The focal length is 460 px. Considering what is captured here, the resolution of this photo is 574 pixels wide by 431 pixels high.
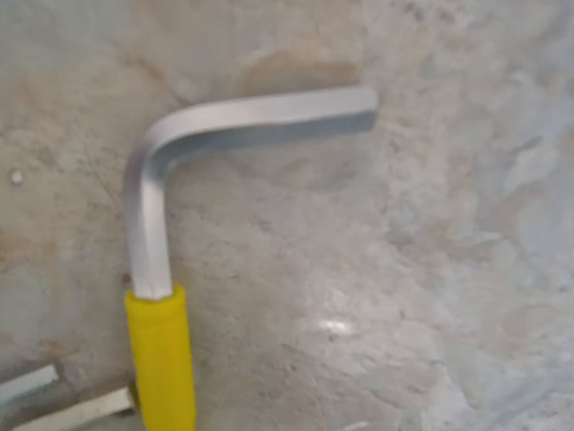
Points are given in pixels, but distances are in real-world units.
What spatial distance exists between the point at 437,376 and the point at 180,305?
50mm

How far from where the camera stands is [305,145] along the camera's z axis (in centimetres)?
7.0

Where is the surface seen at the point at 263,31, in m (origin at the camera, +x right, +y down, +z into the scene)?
(-0.004, -0.023, 0.064)

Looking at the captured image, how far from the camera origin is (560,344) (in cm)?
9.1

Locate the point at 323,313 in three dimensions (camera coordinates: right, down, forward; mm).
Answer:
(5, 16, 79)

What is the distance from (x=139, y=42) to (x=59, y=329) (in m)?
0.044

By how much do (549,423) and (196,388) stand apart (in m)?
0.068

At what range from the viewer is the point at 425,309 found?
0.272ft

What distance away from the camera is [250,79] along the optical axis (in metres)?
0.066

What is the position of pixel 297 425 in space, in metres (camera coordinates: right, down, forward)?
(0.001, 0.037, 0.085)

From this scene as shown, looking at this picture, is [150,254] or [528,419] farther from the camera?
[528,419]

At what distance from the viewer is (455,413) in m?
0.091

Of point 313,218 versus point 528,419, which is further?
point 528,419

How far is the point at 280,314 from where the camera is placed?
77mm

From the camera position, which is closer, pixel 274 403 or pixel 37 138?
pixel 37 138

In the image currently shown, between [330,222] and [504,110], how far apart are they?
1.13 inches

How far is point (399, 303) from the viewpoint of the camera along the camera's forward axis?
0.081 meters

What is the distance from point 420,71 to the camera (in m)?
0.071

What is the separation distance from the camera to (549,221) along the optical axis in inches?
3.25

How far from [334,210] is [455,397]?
0.043 metres
